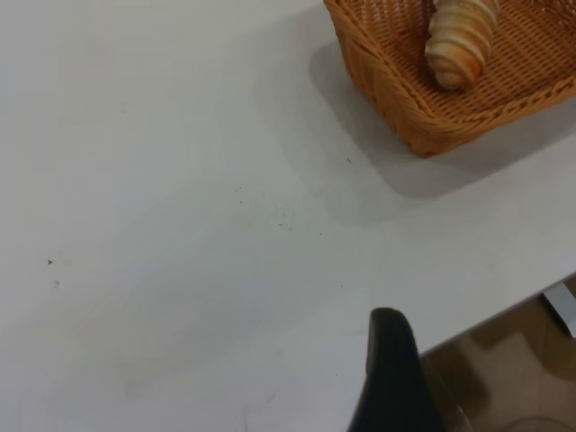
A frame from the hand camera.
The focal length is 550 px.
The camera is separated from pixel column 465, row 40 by 49.2cm.
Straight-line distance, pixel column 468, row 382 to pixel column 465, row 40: 83.4cm.
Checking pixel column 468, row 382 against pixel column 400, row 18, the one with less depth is pixel column 400, row 18.
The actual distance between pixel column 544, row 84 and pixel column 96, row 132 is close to 42.1cm.
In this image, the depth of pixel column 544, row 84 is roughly 52.1cm.
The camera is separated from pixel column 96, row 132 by 51.6cm.
